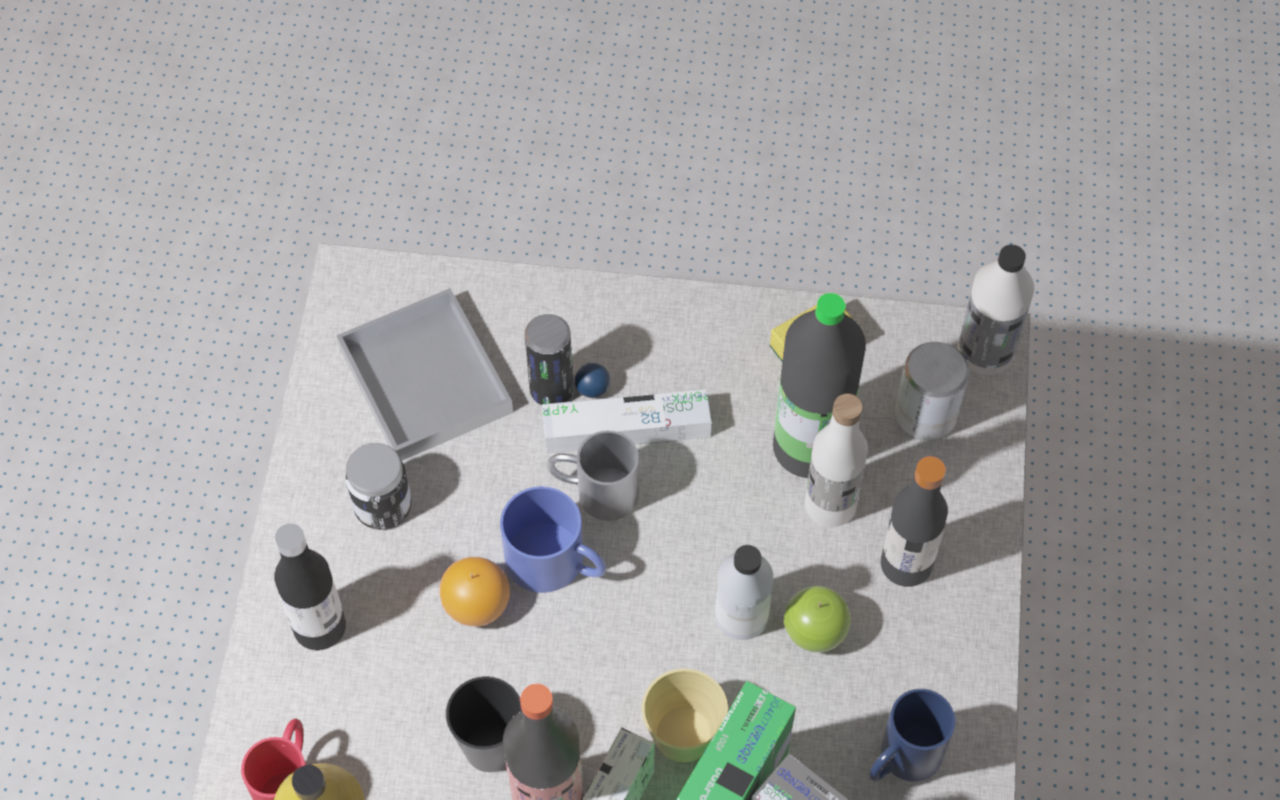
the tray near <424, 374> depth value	2.5m
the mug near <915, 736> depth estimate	2.3m
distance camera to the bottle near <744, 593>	2.2m
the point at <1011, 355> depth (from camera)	2.5m
